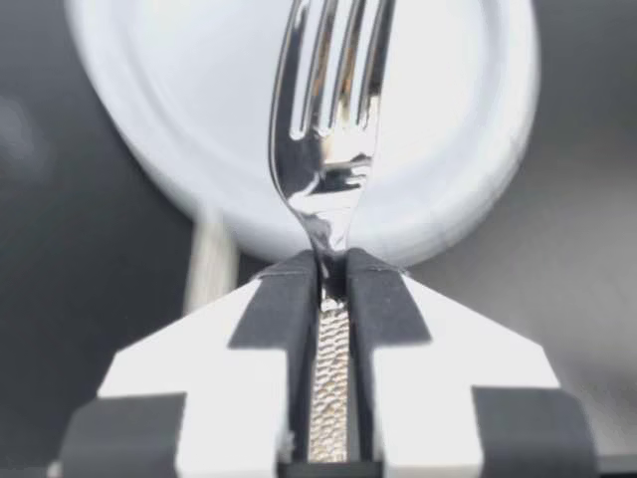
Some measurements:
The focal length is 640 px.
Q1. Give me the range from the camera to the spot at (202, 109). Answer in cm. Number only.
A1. 32.0

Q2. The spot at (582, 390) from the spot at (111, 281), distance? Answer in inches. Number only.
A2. 10.0

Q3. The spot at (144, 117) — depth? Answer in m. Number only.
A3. 0.307

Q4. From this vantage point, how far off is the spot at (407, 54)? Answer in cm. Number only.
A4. 34.6

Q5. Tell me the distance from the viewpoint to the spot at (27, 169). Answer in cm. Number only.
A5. 30.5

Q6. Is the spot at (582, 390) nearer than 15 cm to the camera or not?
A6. No.

